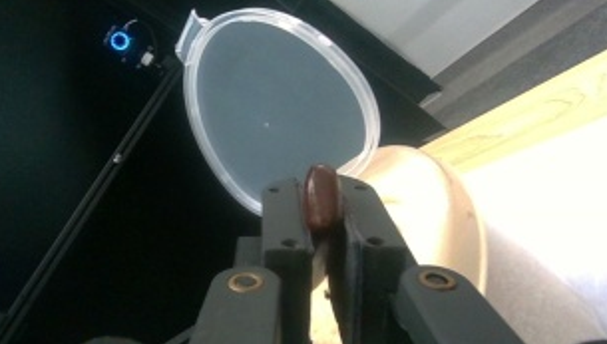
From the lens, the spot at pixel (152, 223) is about 121.9 cm away.
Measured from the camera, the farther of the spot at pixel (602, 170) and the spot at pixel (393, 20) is the spot at pixel (393, 20).
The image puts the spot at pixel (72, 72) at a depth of 125.0 cm.
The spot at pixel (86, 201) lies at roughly 114.3 cm from the camera.
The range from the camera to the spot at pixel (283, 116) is 27.1 cm.
